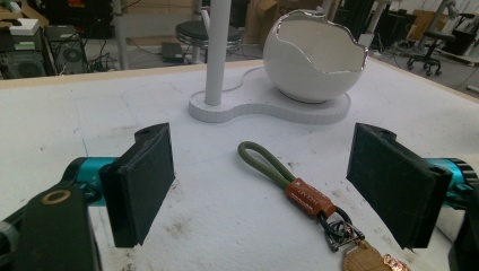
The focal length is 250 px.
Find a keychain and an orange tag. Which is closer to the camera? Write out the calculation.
Keychain: pixel (363, 259), depth ~ 16.6 cm
Orange tag: pixel (303, 194), depth ~ 20.0 cm
Comparison: 16.6 < 20.0
Closer to the camera: keychain
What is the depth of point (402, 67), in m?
3.022
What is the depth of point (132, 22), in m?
1.568
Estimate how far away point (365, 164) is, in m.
0.093
